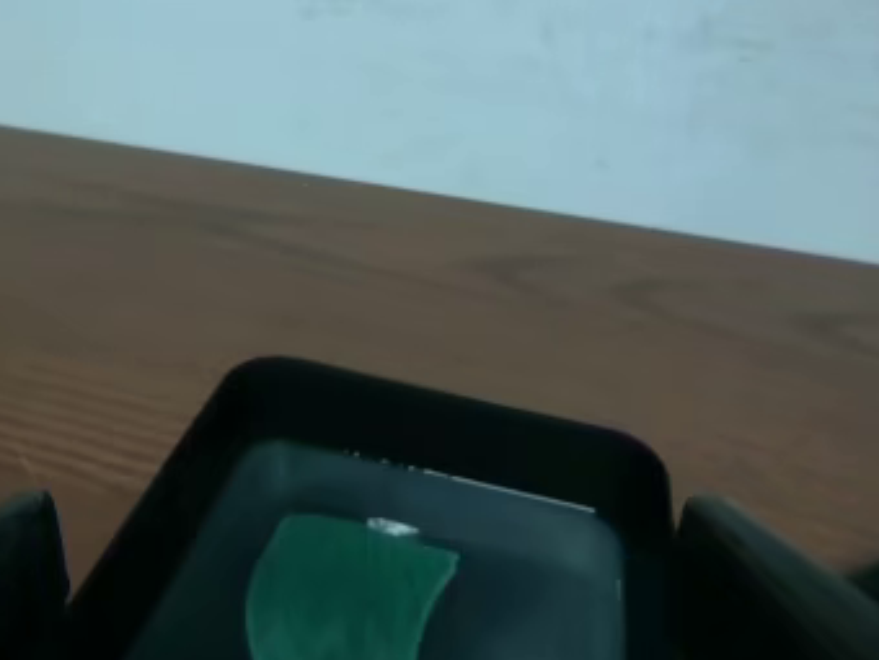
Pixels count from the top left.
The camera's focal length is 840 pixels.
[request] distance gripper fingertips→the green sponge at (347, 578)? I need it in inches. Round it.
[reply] 8 in.
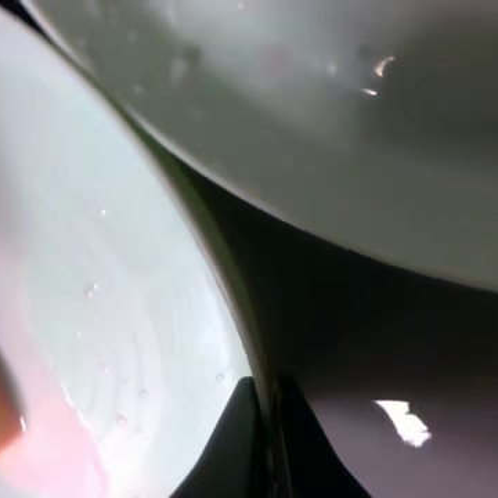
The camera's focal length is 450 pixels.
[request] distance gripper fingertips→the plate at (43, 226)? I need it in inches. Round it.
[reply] 3 in.
